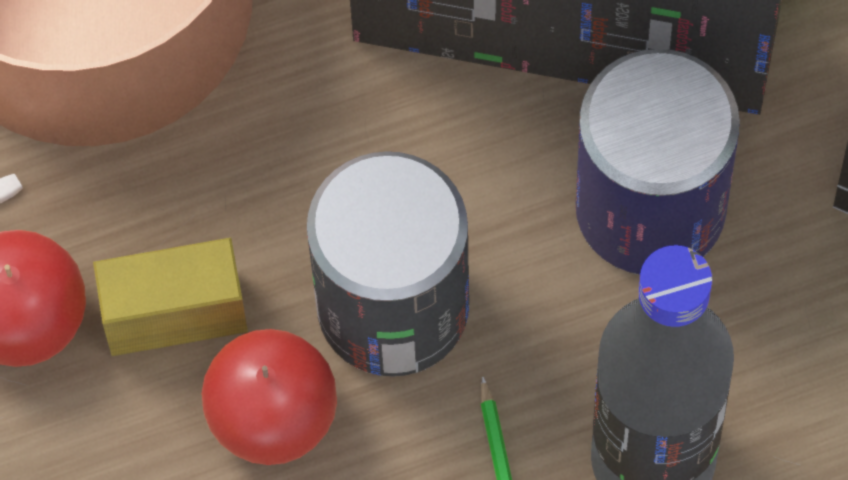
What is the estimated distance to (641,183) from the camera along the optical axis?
1678 millimetres

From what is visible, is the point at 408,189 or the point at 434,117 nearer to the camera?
the point at 408,189

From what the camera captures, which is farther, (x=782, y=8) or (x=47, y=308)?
(x=782, y=8)

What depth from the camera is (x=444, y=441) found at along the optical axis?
1.747 m

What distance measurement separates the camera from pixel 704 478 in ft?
5.611

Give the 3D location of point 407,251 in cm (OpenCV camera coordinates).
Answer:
(-0.8, 0.5, 166.6)

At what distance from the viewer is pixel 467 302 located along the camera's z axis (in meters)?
1.746

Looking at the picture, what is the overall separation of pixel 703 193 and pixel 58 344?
1.033 ft

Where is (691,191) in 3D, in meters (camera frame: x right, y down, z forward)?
(0.123, -0.022, 1.682)

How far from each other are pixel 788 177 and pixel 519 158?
0.133 metres

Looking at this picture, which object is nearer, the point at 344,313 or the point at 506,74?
the point at 344,313

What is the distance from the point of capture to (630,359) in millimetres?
1586

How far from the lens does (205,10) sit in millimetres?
1734

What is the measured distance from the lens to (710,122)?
1688 millimetres

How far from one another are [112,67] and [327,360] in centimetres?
17.7

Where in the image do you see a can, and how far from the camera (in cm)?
[390, 263], 166.4 cm

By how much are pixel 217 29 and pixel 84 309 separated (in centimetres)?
15.0

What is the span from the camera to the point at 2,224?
1.794 meters
